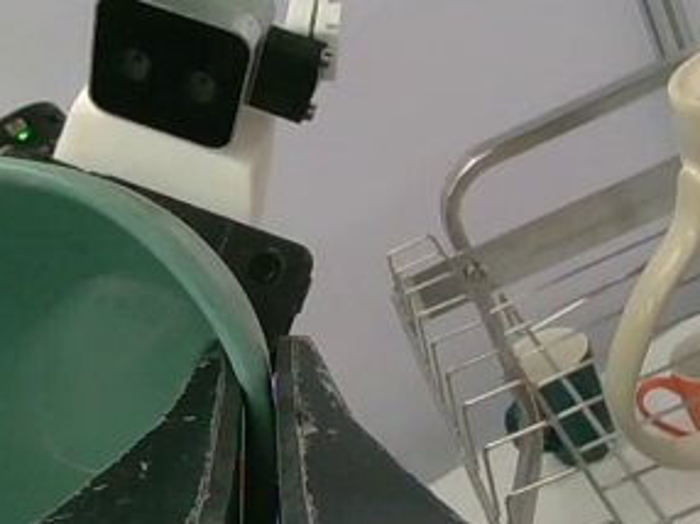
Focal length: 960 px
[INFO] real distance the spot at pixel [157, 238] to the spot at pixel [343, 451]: 0.05 m
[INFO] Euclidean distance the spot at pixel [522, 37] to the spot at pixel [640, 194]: 0.49 m
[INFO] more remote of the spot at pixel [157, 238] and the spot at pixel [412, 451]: the spot at pixel [412, 451]
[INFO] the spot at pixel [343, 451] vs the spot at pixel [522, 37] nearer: the spot at pixel [343, 451]
